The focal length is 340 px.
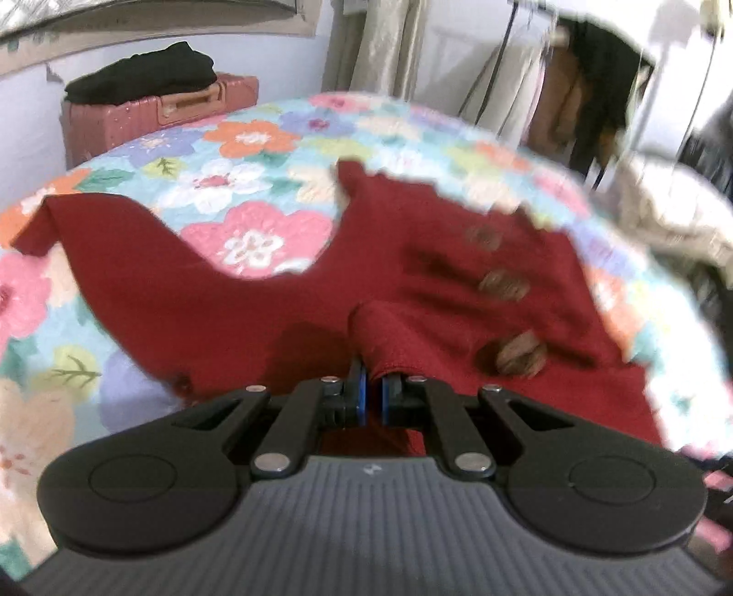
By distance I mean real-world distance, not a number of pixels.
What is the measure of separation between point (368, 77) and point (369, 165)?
0.91 m

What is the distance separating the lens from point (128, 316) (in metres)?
0.21

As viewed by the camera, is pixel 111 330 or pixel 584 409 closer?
pixel 111 330

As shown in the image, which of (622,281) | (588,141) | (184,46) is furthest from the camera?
(588,141)

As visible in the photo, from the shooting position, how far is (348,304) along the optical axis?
259mm

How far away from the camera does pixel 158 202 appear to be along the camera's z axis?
0.33 m

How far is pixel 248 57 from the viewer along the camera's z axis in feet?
2.98

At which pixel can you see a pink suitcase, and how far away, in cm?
(161, 119), 50.3 cm

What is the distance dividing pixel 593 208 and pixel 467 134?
0.38m

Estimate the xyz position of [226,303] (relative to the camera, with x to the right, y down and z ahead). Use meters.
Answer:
(-0.103, 0.013, 0.230)

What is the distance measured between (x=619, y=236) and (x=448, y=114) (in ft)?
3.68

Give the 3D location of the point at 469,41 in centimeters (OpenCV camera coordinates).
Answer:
(43.8, -108.7, 120.3)

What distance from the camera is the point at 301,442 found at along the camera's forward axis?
6.6 centimetres

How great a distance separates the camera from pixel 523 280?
0.32m

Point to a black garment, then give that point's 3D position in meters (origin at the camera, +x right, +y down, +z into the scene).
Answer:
(142,78), at (-0.415, -0.375, 0.431)

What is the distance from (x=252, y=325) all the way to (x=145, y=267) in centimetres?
11.7

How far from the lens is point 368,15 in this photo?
39.62 inches

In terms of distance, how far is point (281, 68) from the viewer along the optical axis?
107.3 cm

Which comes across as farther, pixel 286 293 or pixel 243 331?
pixel 286 293
